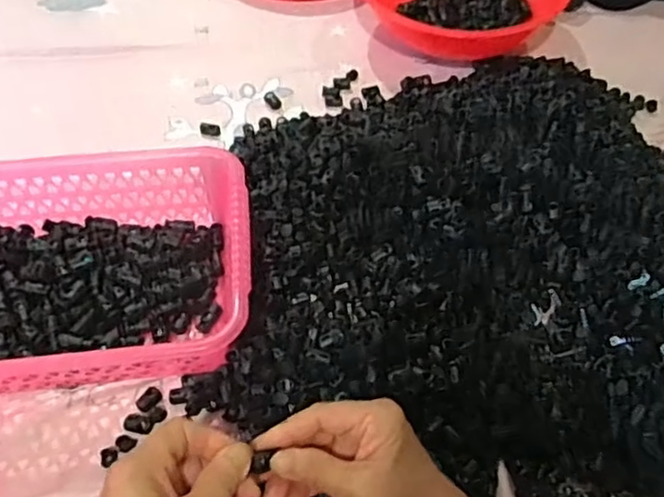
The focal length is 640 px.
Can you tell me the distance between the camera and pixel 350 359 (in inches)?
19.14

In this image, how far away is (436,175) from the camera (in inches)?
22.37

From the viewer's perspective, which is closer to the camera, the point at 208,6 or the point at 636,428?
the point at 636,428

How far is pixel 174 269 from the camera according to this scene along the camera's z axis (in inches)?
22.60

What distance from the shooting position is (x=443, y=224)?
556 millimetres

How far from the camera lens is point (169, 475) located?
345 millimetres

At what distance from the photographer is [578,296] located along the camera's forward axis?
0.534 meters

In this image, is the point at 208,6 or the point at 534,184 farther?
the point at 208,6

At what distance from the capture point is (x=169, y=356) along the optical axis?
0.489 metres

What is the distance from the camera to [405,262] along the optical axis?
55.6cm

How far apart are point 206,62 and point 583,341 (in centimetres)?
55.2

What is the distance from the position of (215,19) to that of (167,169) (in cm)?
34.4

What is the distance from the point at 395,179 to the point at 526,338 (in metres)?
0.180

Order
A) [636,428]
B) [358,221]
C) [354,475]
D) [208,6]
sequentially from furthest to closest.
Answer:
[208,6], [358,221], [636,428], [354,475]

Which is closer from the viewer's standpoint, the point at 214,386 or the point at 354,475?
the point at 354,475

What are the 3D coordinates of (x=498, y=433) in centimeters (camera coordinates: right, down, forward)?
(12.7, 14.1, 46.5)

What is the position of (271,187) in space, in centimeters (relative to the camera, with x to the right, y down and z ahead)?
(-5.5, -5.4, 62.7)

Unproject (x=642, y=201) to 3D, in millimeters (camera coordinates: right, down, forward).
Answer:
(284, -42, 575)

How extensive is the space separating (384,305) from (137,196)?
0.245m

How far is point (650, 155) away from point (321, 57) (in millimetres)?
400

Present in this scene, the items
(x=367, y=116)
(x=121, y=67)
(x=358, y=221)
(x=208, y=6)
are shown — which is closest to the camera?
(x=358, y=221)

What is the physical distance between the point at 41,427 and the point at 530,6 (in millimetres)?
710

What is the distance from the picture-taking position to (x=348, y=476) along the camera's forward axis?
357 millimetres
